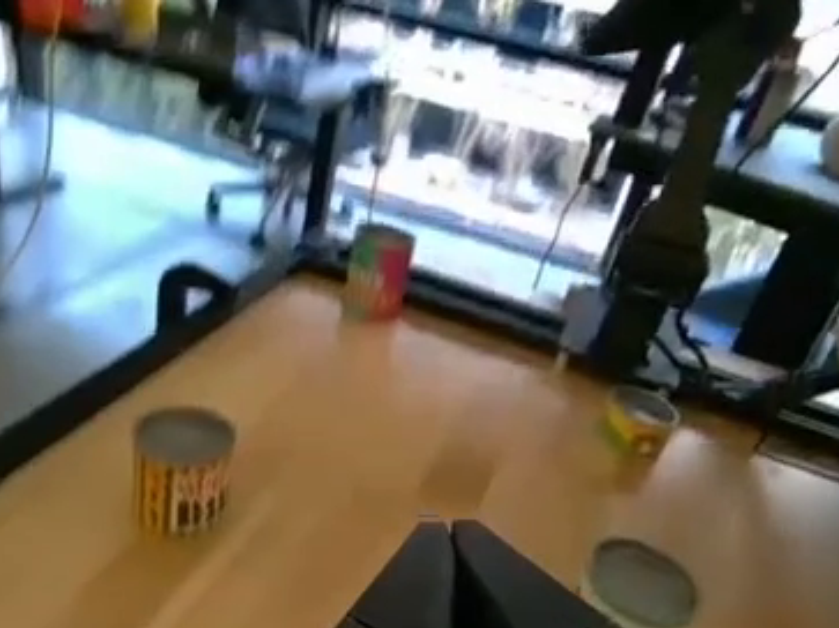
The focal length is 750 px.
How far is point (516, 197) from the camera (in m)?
3.401
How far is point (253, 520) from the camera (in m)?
0.506
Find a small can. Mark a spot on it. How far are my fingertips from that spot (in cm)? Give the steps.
Where the fingertips would meet: at (441, 554), depth ≈ 11.0 cm
Small can: at (377, 275), depth ≈ 76.9 cm
Forward = object depth − fingertip depth = 76.9 − 11.0 = 65.9 cm
Right of the fingertips ≈ -0.4 cm
Down from the fingertips ≈ -17.0 cm
Distance = √(forward² + right² + down²) = √(65.9² + (-0.4)² + (-17.0)²) = 68.1 cm
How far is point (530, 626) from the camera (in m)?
0.072
